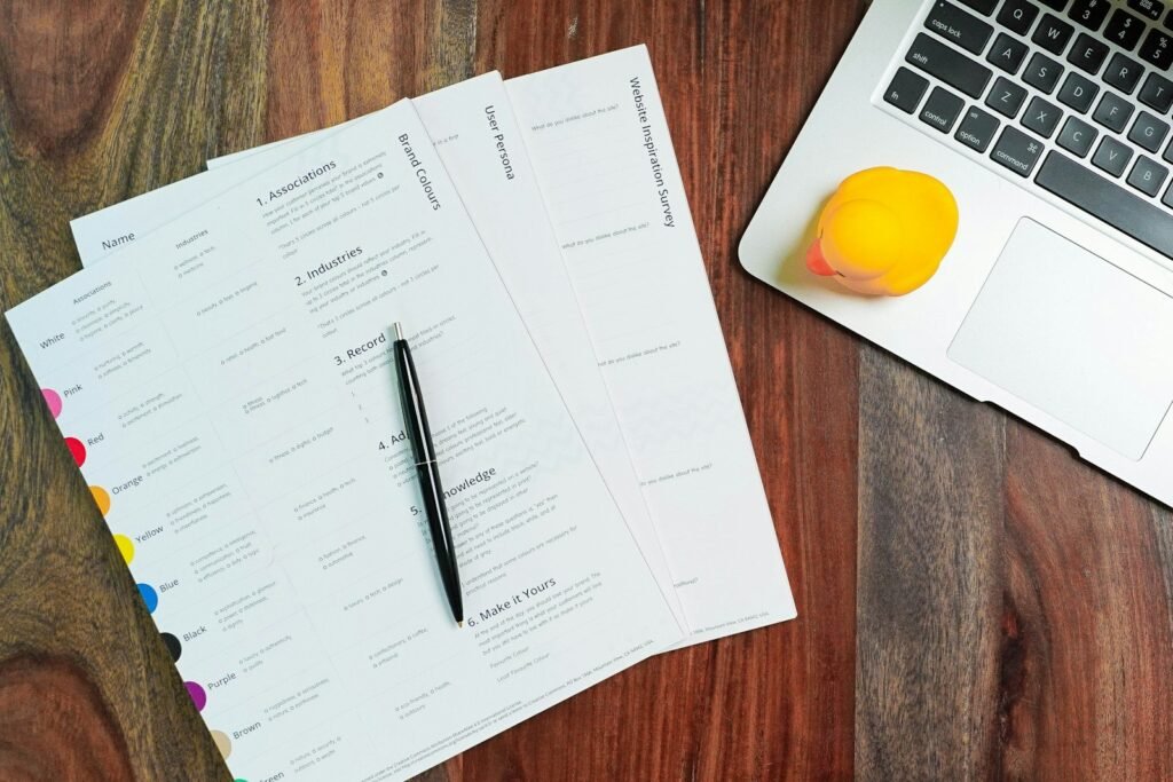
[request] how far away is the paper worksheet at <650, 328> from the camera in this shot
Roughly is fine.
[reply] 67 centimetres.
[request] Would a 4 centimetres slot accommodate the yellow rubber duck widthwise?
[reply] No.
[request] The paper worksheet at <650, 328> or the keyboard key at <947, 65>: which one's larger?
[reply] The paper worksheet.
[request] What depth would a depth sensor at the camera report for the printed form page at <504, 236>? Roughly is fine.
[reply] 67 centimetres.
